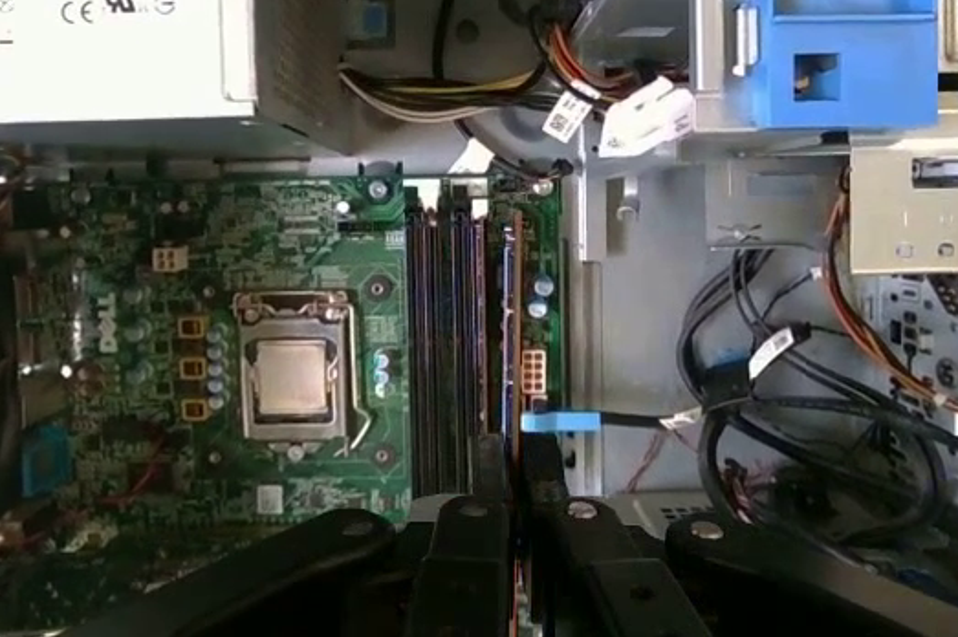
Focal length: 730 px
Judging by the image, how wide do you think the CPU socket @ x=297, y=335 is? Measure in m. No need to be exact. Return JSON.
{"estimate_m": 0.05}

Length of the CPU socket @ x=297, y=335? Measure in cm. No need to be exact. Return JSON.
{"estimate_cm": 7}

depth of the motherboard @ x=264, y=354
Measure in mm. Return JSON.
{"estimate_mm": 317}

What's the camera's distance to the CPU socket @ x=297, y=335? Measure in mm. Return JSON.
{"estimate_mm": 317}

